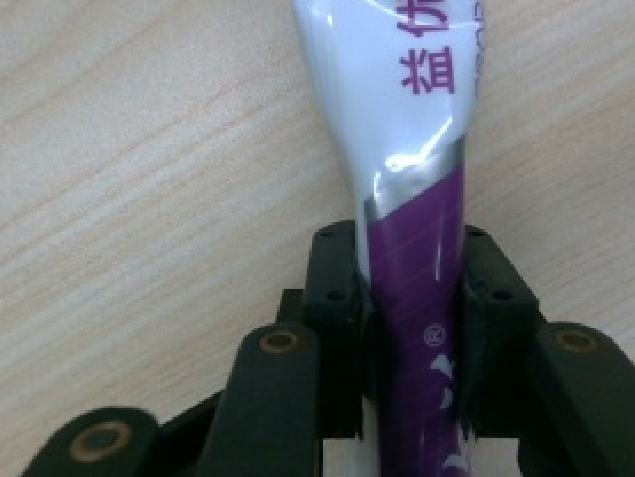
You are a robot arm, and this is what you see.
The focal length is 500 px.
[request] Is it the spot at pixel (578,365) or the spot at pixel (512,95) that's closer to the camera? Tell me briefly.
[reply] Closer: the spot at pixel (578,365)
[request] Depth of the purple-and-white toothpaste tube seen at (411,182) from the viewer? Tell me briefly.
[reply] About 2.5 inches.
[request] distance the spot at pixel (532,358) and the purple-and-white toothpaste tube seen at (411,182)
Tell me briefly.
[reply] roughly 1.2 inches
[request] Guess how far the spot at pixel (44,124) is from the lens. Answer in a sentence.
[reply] I'd estimate 4.4 inches.
[request] How far apart are the spot at pixel (445,427) and the spot at pixel (578,365) in real space, point to point? Answer in a sentence.
[reply] It comes to 1.0 inches.
[request] In terms of distance from the camera, does the spot at pixel (273,40) exceed the spot at pixel (244,381)? Answer yes or no.
[reply] yes
[request] How far does the camera sit from the spot at pixel (445,427)? Answer in a sentence.
[reply] The spot at pixel (445,427) sits about 3.0 inches away.
